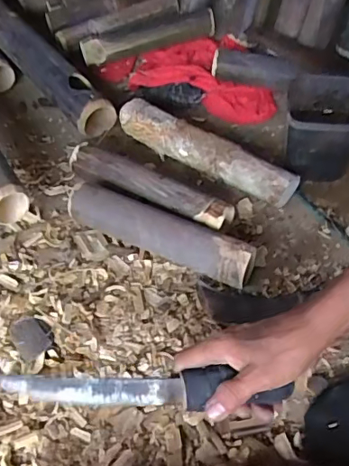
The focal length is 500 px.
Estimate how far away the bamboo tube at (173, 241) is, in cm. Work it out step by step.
Edges: (69, 196), (251, 269)
Actual span ≈ 27.0 cm
Span in pixels = √((251 - 69)² + (269 - 196)²) = 196 px
Depth = focal length · actual span / span in pixels = 500 · 27.0 / 196 = 68.9 cm
